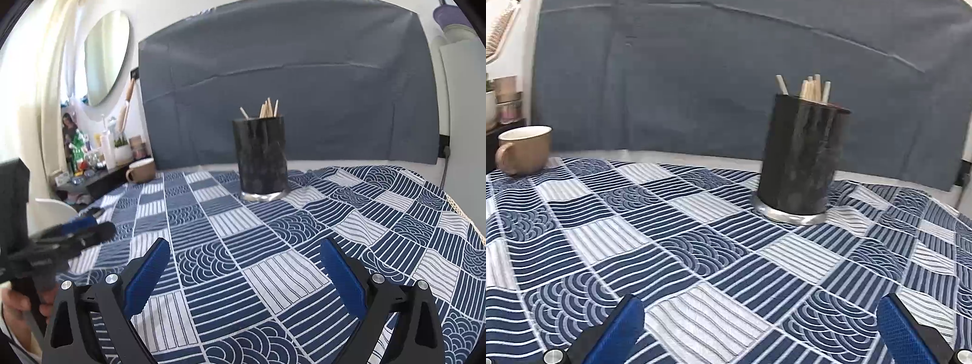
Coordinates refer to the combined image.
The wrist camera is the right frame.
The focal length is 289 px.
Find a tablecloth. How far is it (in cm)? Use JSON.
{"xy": [714, 247], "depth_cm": 29.9}
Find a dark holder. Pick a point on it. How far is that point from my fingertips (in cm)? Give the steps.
Where the fingertips would meet: pixel (759, 290), depth ≈ 13.1 cm
Dark holder: pixel (803, 159), depth ≈ 35.8 cm
Ahead = object depth - fingertip depth = 35.8 - 13.1 = 22.7 cm
Right of the fingertips ≈ 5.5 cm
Down from the fingertips ≈ -10.6 cm
Straight-line distance = √(ahead² + right² + down²) = √(22.7² + 5.5² + (-10.6)²) = 25.6 cm
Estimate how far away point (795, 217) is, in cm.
38.7
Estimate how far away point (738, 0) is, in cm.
44.8
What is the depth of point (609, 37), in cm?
42.6
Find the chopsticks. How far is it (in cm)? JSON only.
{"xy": [809, 87], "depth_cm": 40.6}
